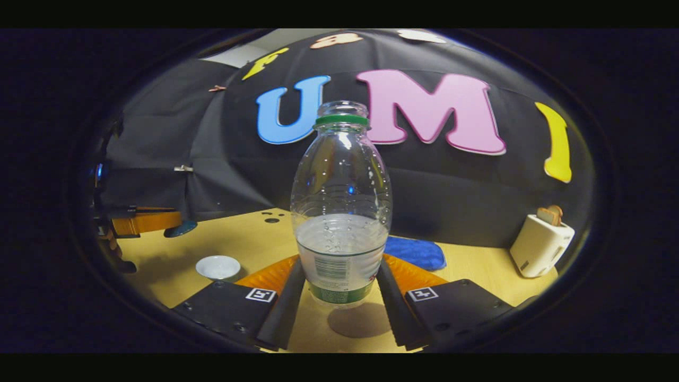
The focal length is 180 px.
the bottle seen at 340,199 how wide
Roughly 2.4 inches.

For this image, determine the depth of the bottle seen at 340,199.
Depth: 3.6 inches.

